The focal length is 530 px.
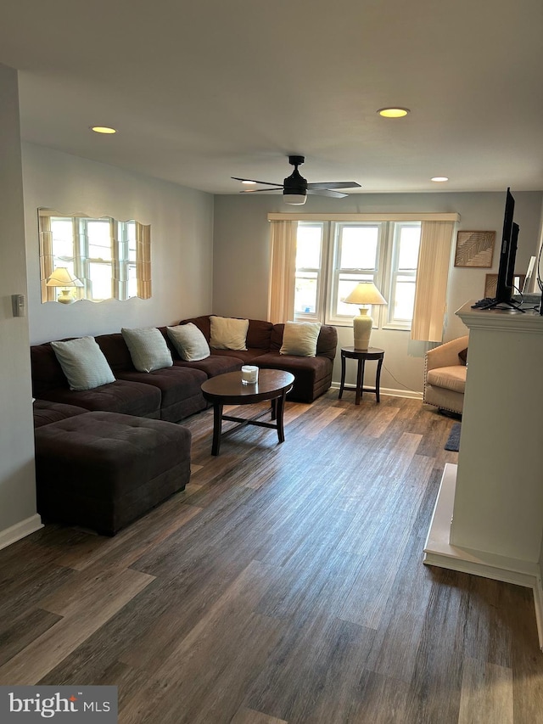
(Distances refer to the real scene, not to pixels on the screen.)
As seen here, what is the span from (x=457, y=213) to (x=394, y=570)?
4.43 metres

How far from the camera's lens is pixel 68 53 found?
2301 millimetres

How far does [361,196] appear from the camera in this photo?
6.34 m

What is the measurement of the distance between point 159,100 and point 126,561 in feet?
8.06

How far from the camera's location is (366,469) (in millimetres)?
4082

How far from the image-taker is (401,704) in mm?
1879

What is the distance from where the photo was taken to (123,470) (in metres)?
2.92

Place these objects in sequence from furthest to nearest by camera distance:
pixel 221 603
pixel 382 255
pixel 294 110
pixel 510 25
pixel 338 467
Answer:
1. pixel 382 255
2. pixel 338 467
3. pixel 294 110
4. pixel 221 603
5. pixel 510 25

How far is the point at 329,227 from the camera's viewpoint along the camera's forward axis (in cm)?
661

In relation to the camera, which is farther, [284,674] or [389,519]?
[389,519]

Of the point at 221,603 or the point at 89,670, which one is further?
the point at 221,603

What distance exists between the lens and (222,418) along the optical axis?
453 cm

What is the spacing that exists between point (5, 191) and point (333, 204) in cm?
453

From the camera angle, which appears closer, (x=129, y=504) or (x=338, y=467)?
(x=129, y=504)

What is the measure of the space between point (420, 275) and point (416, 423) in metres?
1.80

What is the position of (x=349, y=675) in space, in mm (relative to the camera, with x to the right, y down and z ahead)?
(296, 1194, 2014)

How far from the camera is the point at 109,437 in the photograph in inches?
125

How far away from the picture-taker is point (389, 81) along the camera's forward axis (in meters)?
2.45

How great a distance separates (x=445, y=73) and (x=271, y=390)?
2.65 metres

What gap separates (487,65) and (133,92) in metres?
1.73

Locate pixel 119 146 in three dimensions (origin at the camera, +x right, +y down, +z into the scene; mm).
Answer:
(-1200, -1699, 4160)

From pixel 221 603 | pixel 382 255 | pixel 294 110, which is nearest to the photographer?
pixel 221 603

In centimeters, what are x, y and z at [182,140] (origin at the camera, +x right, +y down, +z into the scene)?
(-64, -160, 381)
